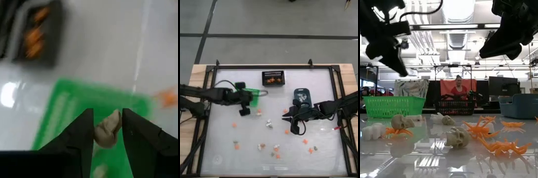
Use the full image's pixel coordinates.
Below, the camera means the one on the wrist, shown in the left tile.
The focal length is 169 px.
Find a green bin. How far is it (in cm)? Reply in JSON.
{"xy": [80, 103], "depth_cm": 23.3}
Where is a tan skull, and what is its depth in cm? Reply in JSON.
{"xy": [106, 132], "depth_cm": 10.7}
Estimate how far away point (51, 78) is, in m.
0.273
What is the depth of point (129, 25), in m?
0.252
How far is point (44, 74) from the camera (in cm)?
28.0
